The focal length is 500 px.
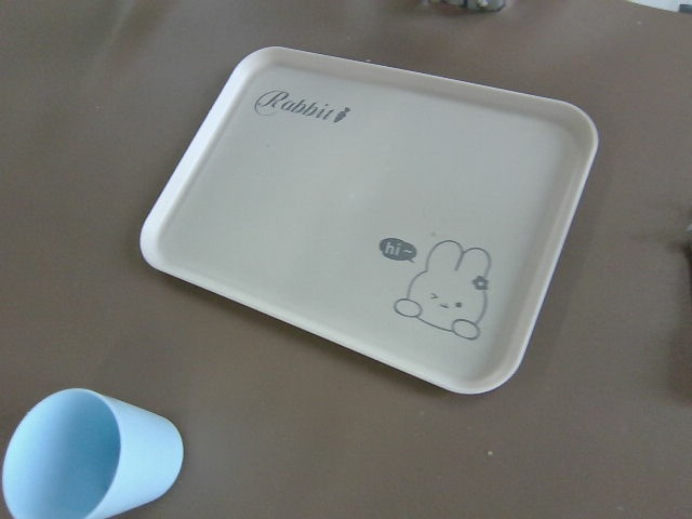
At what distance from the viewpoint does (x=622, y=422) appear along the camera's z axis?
29.3cm

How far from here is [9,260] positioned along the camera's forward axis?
1.457ft

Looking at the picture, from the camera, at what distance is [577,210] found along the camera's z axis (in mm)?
343

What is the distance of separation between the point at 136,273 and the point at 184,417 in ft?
0.418

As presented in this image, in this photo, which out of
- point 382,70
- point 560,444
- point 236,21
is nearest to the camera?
point 560,444

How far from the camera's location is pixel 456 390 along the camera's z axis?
1.011 ft

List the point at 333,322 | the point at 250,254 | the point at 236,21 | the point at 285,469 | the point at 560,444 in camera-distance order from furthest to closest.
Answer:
the point at 236,21 > the point at 250,254 > the point at 333,322 > the point at 285,469 > the point at 560,444

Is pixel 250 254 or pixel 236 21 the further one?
pixel 236 21

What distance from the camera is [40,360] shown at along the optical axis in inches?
15.72

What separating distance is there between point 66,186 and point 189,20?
20.5cm

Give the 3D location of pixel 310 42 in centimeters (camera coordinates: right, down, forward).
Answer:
(-3.3, -19.5, 45.4)

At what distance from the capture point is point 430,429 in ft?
1.034

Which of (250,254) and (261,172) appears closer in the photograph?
(250,254)

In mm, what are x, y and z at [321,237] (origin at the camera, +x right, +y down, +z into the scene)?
(-19, -16, 380)

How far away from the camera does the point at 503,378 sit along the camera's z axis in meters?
0.306

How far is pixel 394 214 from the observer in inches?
14.67

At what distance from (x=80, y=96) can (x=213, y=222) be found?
8.84 inches

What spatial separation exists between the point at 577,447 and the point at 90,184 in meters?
0.440

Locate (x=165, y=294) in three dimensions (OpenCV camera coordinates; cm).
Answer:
(-14.3, 2.9, 39.5)

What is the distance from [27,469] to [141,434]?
0.222 ft

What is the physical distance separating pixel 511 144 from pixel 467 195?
52 mm

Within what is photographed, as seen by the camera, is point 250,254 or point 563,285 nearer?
point 563,285

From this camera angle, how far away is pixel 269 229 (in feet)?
1.290
